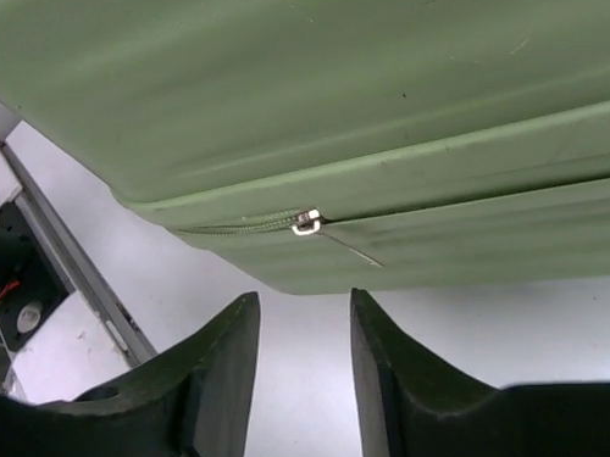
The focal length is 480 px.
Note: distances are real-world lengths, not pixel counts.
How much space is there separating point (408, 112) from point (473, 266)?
10.5 cm

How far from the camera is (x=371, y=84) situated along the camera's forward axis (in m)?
0.12

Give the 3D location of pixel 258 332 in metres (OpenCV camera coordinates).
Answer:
(-0.014, 0.031, 0.143)

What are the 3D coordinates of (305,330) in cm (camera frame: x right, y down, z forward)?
(0.1, 6.5, 30.5)

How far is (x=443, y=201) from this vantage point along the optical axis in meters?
0.16

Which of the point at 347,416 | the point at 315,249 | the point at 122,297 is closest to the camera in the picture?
the point at 315,249

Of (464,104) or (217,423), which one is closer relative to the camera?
(217,423)

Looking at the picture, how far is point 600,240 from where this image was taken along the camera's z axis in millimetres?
179

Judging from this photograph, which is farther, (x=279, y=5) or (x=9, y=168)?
(x=9, y=168)

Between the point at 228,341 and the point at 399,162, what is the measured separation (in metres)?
0.08

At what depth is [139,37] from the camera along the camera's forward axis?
4.50 inches

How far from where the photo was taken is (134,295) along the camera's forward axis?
1.292 feet

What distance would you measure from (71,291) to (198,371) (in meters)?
0.40

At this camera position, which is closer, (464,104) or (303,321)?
(464,104)

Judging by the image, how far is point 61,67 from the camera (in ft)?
0.41

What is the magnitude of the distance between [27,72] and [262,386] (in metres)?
0.23

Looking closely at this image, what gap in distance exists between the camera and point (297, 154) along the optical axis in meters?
0.15

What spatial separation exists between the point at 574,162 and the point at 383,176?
0.181 feet

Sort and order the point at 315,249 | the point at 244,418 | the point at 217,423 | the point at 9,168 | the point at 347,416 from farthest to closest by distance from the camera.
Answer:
1. the point at 9,168
2. the point at 347,416
3. the point at 315,249
4. the point at 244,418
5. the point at 217,423

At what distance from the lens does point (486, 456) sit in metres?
0.04

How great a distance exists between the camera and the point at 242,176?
164 millimetres

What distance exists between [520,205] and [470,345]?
0.12 meters

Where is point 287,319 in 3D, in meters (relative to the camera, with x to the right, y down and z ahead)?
(-0.011, 0.060, 0.314)
